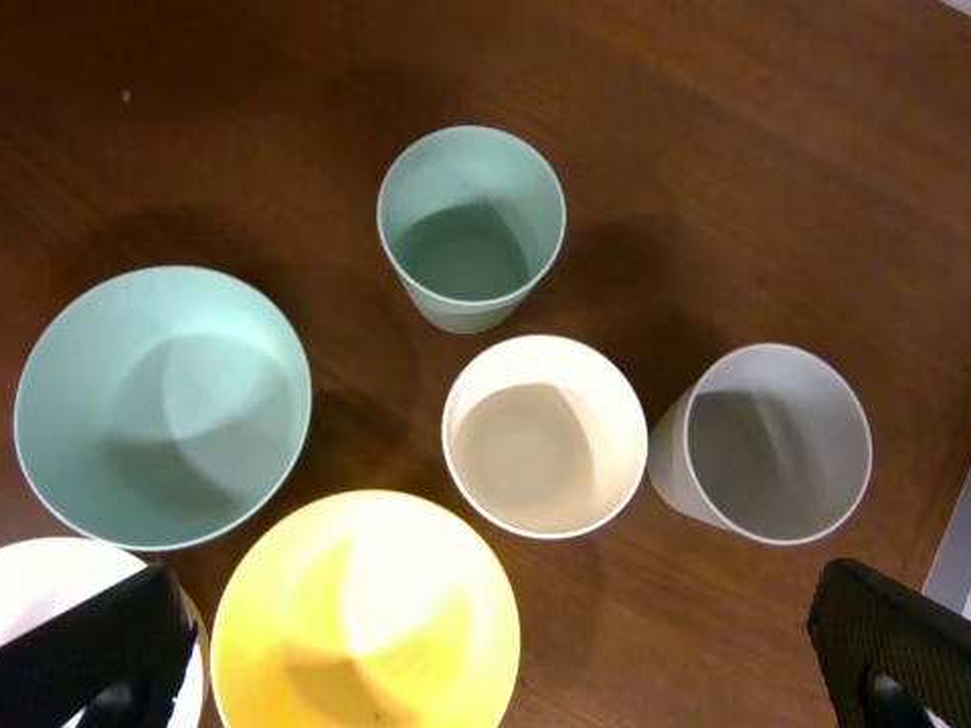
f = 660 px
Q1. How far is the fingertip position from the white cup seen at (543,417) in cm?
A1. 23.6 cm

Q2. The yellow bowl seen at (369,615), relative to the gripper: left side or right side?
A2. left

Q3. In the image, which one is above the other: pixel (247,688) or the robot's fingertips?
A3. the robot's fingertips

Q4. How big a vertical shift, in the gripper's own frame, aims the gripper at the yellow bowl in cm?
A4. 16.5 cm down

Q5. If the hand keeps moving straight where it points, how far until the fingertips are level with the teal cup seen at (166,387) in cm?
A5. 20.9 cm

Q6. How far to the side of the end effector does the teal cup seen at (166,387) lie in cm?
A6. 16.5 cm left

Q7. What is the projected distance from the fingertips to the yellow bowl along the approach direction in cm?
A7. 15.0 cm

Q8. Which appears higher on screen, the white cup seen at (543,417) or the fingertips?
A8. the white cup seen at (543,417)

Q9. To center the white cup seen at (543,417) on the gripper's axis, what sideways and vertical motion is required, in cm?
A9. 1.8 cm right / 9.6 cm down

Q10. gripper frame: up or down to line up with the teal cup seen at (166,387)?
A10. down

